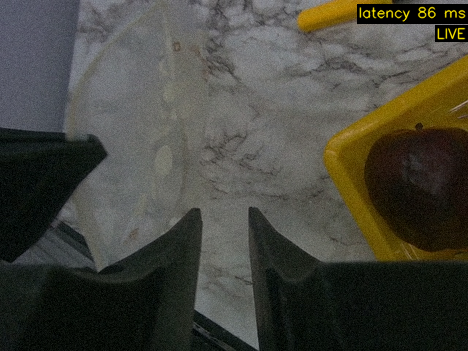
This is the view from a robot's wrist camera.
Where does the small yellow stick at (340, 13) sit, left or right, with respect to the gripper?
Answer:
right
